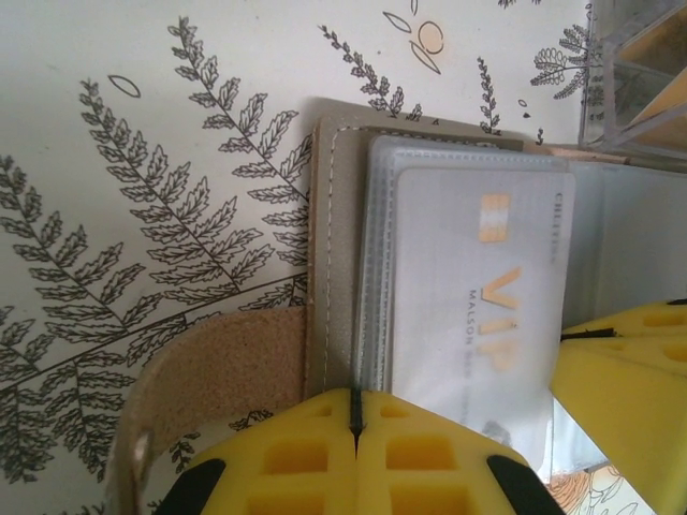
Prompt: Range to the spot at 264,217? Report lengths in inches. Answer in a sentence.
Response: The depth of the spot at 264,217 is 3 in.

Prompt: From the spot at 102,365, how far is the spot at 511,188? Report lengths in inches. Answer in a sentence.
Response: The distance from the spot at 102,365 to the spot at 511,188 is 4 in.

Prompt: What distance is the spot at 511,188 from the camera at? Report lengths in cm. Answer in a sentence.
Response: The spot at 511,188 has a depth from the camera of 10 cm.

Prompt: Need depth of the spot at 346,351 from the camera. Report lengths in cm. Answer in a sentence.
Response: Looking through the camera, the spot at 346,351 is about 9 cm away.

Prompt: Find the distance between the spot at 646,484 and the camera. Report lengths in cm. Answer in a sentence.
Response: The estimated depth of the spot at 646,484 from the camera is 9 cm.

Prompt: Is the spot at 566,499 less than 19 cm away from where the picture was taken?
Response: Yes.

